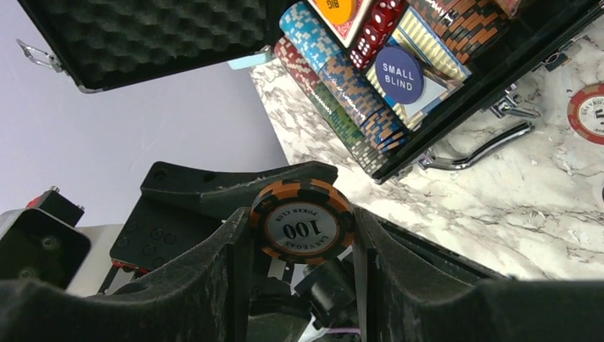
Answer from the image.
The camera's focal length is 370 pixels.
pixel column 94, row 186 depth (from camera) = 61 cm.
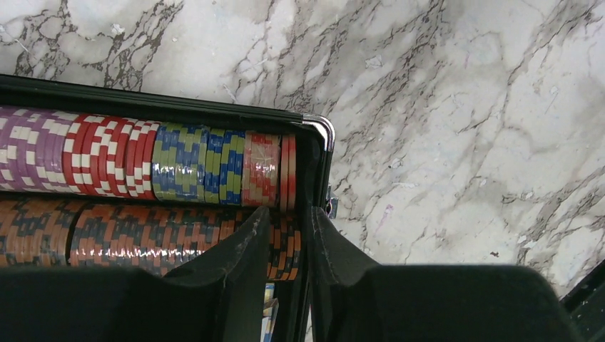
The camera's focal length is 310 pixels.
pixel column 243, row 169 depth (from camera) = 15 cm.
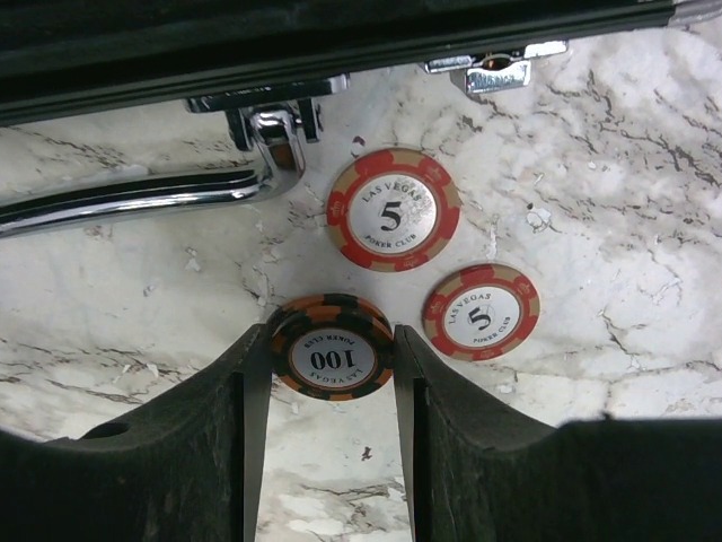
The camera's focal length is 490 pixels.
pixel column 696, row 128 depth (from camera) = 14 cm.
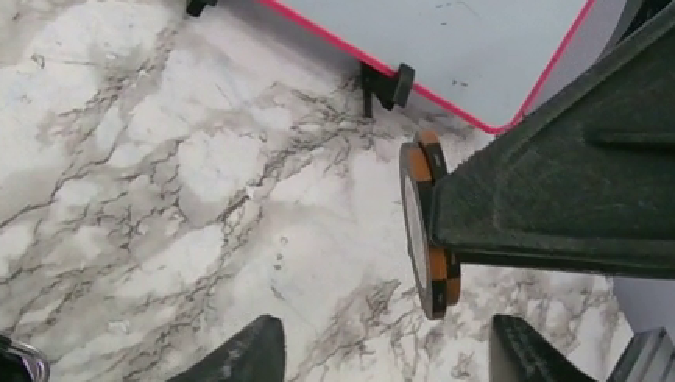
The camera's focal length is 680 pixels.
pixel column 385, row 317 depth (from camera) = 47 cm.
